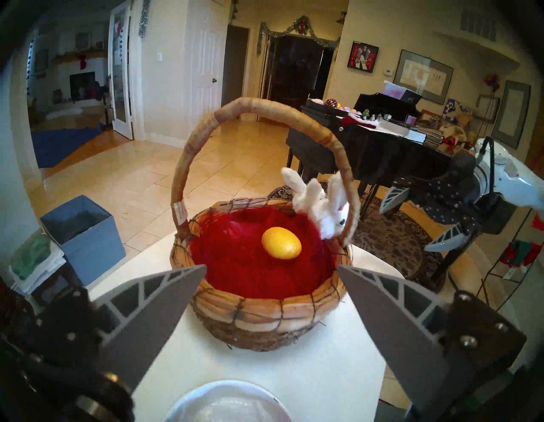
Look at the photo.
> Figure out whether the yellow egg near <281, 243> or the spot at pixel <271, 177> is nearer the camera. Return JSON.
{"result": "yellow egg near <281, 243>"}
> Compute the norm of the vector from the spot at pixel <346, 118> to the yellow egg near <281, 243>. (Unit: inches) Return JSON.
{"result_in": 38.4}
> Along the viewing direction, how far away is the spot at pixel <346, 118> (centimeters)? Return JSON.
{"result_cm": 100.7}
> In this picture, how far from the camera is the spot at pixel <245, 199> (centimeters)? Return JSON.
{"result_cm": 34.6}
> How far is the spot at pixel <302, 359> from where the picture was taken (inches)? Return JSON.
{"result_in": 10.5}
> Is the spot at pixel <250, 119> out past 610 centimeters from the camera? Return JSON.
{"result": false}
